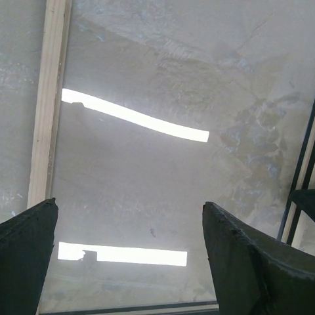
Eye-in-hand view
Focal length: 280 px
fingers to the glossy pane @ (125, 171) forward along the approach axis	0.106 metres.
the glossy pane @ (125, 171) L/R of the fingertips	Left.
